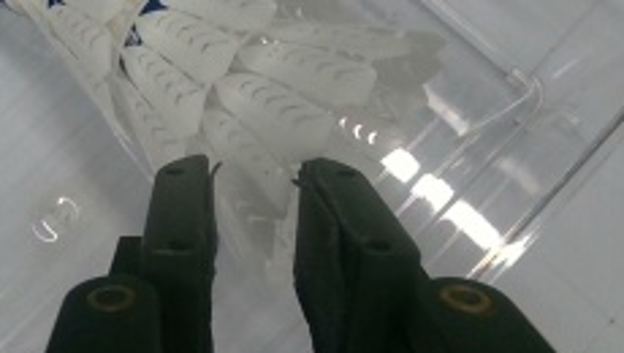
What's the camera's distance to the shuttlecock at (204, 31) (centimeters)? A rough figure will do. That's 12 cm.
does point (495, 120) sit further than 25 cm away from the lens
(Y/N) N
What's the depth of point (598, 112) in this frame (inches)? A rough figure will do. The camera is 7 in from point (598, 112).
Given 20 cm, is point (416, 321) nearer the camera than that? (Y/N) Y
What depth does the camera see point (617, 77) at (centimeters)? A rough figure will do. Maybe 19 cm.
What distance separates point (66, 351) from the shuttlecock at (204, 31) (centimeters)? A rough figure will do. Somewhere around 7 cm.
